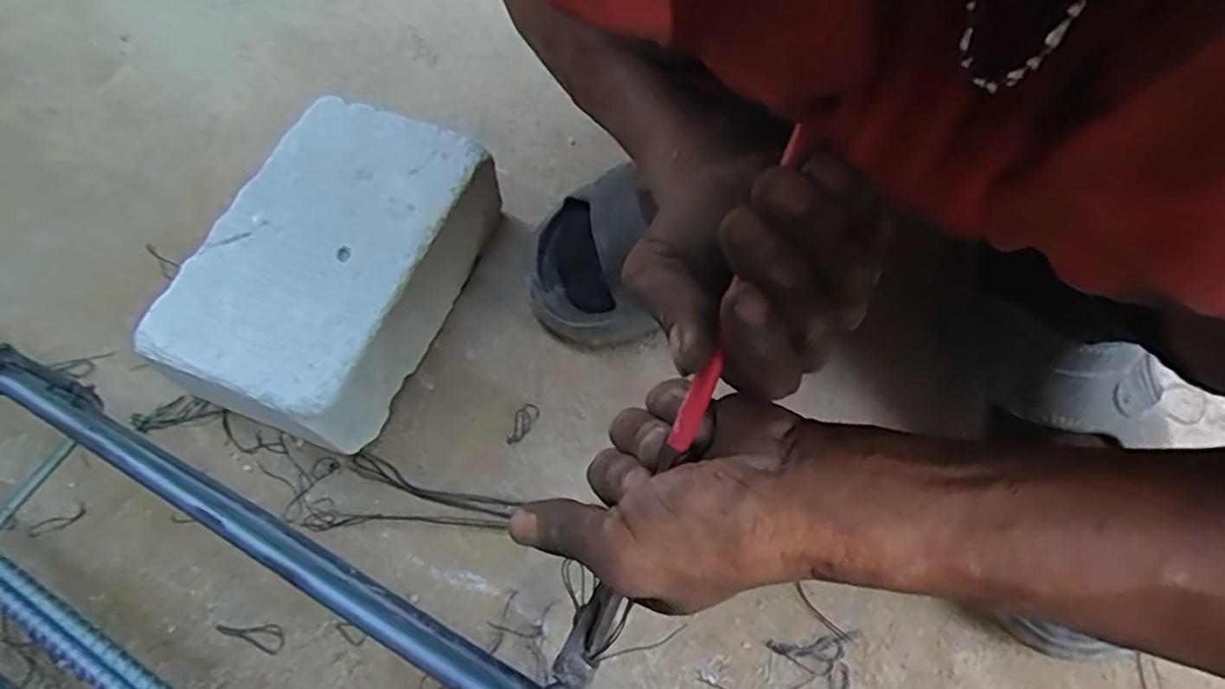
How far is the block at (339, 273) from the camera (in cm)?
43.0
